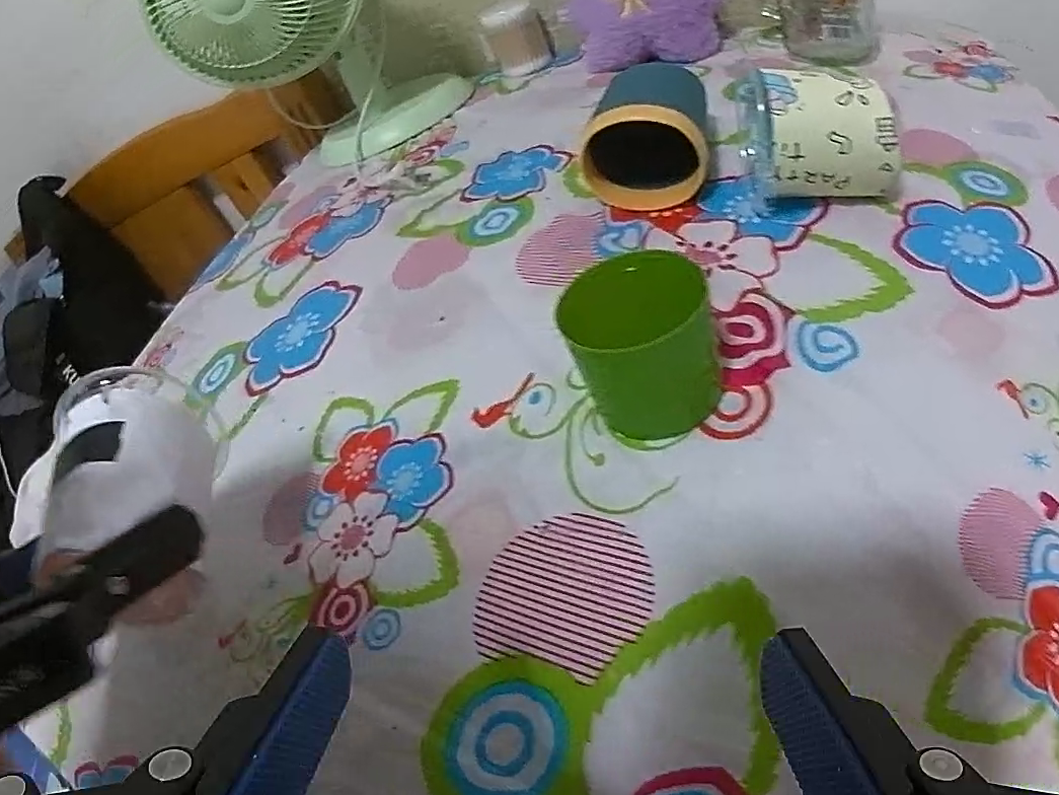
Question: Is the green cup seen at (634, 318) thinner than 2cm across? (Y/N)
Answer: N.

Question: What vertical direction in the picture is the green cup seen at (634, 318) from the purple plush toy seen at (622, 3), up or down?
Answer: Down.

Question: would the green cup seen at (634, 318) travel farther from the camera or closer to it on its way to the purple plush toy seen at (622, 3)?
Answer: Farther.

